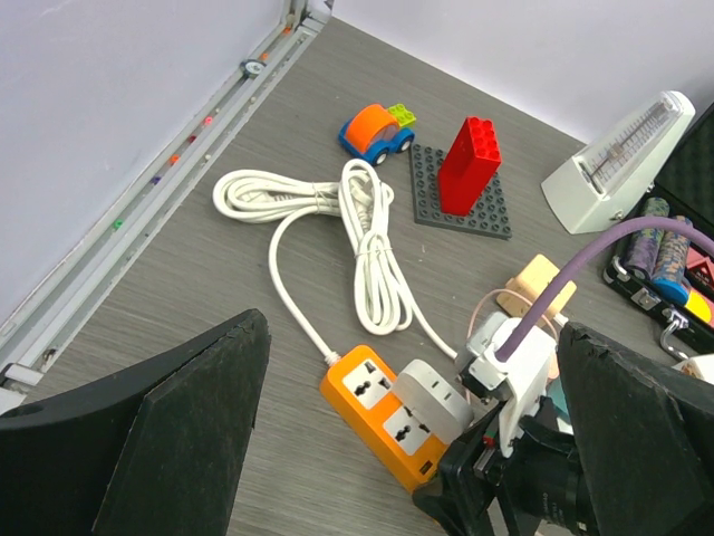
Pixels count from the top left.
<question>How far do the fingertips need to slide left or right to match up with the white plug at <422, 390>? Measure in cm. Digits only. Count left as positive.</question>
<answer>-0.2</answer>
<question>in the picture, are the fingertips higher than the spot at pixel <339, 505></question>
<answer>yes</answer>
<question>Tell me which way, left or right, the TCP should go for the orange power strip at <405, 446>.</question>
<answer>left</answer>
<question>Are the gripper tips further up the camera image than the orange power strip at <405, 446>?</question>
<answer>yes</answer>
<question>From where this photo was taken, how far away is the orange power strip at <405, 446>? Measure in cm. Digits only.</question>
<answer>38.8</answer>
